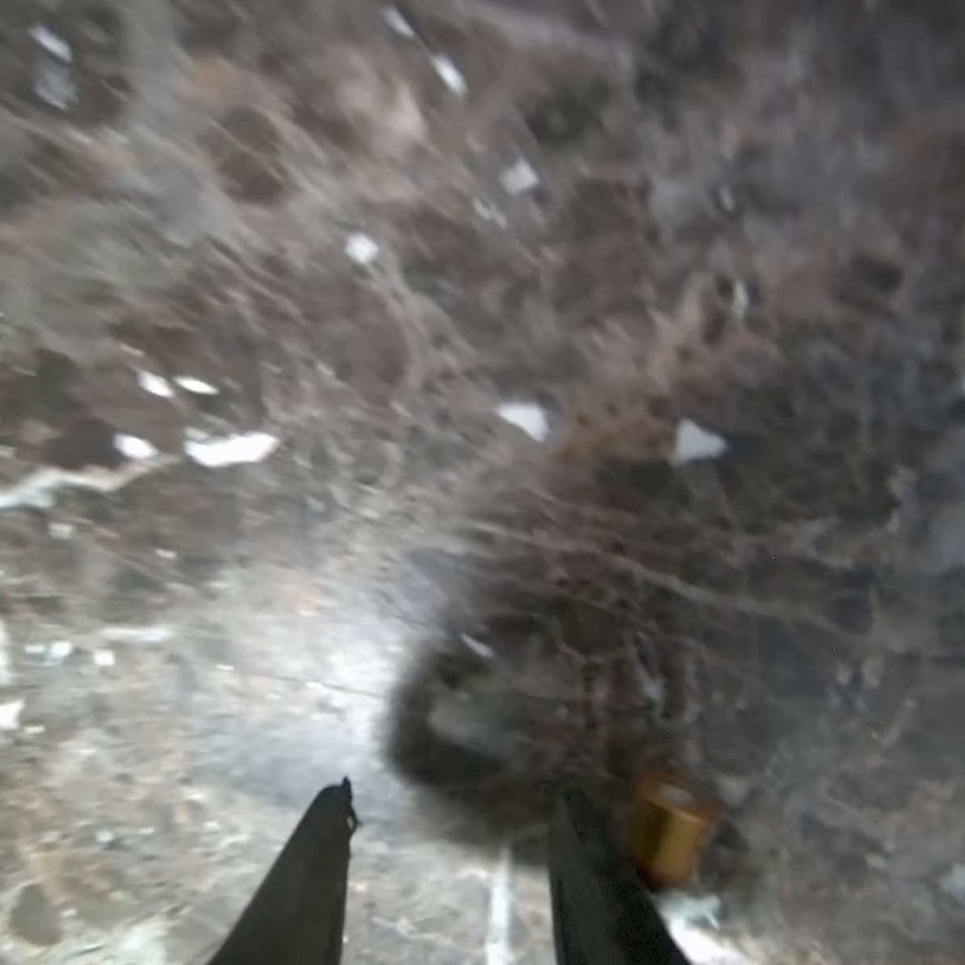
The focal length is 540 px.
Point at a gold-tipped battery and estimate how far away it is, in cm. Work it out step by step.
Location: (674, 826)
Endpoints: (666, 886), (681, 778)
Size in the image = sqrt((681 - 666)^2 + (886 - 778)^2) = 109 px
True size: about 2.0 cm
Depth = focal length * true size / size in the image = 540 * 2.0 / 109 = 9.9 cm
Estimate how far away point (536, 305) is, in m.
0.092
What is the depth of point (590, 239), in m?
0.089
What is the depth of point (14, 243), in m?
0.114
